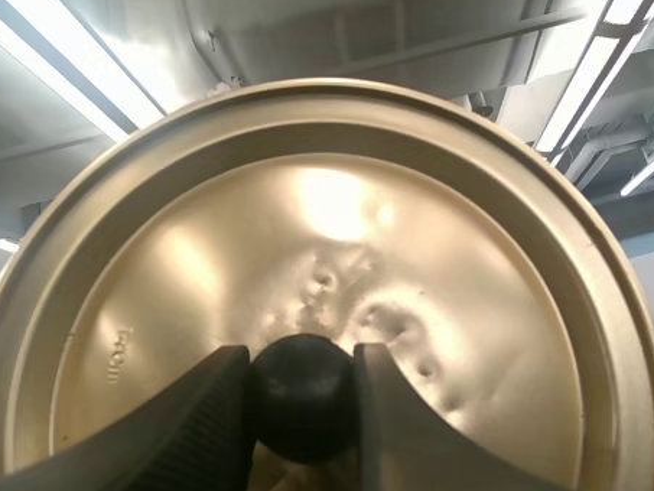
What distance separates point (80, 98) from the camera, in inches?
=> 82.8 in
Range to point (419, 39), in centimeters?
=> 247.1 cm
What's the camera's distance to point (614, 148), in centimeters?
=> 442.2 cm
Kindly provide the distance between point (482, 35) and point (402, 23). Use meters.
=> 0.410 m
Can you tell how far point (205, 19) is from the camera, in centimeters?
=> 225.7 cm
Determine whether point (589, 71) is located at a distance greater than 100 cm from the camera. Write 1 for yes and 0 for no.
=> 1
